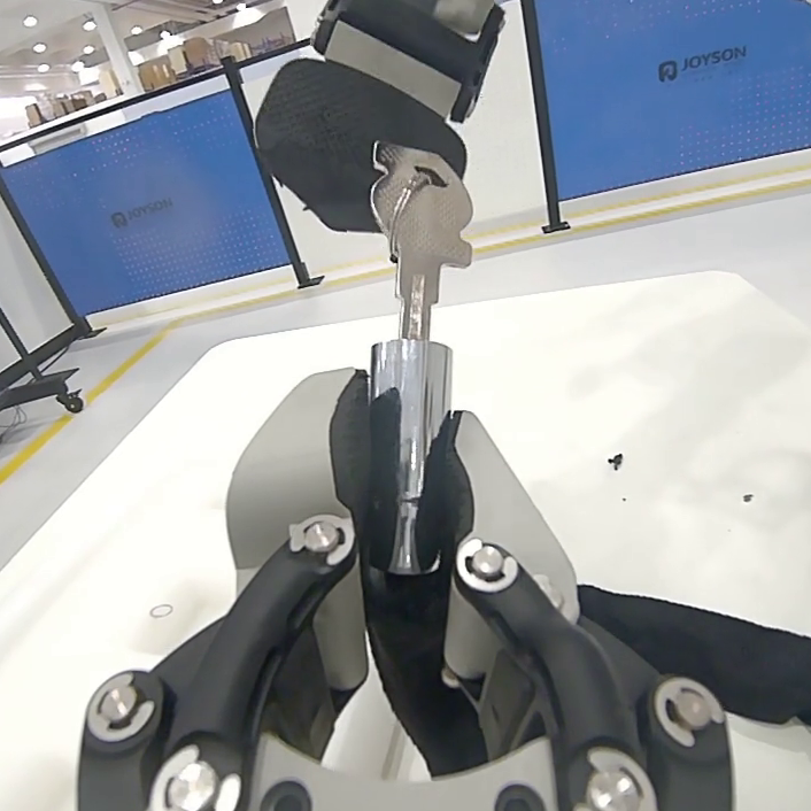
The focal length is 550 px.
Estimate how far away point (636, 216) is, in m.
2.81
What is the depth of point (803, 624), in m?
0.22
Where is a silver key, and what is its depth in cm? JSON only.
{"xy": [421, 200], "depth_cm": 12.9}
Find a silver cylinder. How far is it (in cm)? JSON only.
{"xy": [410, 369], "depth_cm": 11.4}
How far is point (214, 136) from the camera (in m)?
2.82
